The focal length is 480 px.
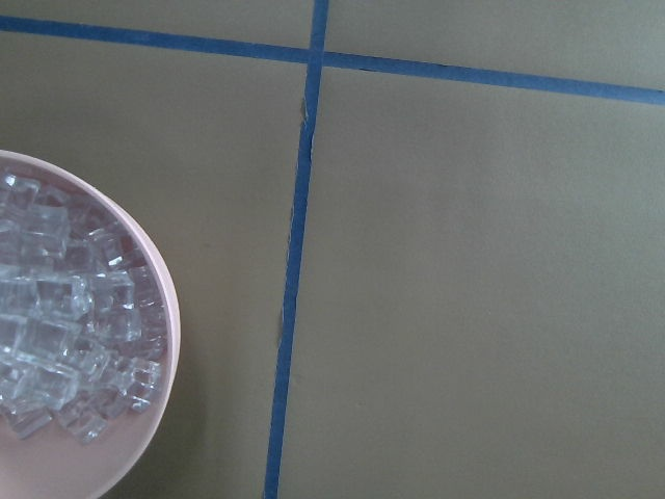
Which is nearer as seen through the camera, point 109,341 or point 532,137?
point 109,341

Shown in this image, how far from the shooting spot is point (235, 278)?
344mm

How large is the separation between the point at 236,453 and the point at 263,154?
0.714 ft

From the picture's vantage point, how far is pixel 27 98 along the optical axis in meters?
0.333

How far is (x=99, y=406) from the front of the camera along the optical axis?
30.2cm

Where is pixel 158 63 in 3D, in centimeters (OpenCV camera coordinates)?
(-12.2, -12.8, 33.4)

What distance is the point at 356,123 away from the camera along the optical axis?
0.339m

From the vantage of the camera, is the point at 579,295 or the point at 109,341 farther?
the point at 579,295

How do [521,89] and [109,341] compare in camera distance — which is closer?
[109,341]

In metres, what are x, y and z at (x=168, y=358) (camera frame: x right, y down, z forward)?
(-0.087, 0.058, 0.255)

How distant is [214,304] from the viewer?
0.344 m

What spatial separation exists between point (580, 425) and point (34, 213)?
0.394m

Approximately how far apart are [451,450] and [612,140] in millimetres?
253

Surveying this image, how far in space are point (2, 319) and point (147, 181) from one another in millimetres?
123

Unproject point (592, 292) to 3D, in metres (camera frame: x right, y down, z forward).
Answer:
(0.189, 0.033, 0.351)

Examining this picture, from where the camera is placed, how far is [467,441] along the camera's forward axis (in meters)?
0.355

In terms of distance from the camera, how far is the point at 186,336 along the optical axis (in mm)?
346

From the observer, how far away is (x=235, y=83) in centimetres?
33.6

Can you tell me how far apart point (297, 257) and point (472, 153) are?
0.145 m

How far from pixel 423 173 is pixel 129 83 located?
215mm

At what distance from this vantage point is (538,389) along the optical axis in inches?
13.92
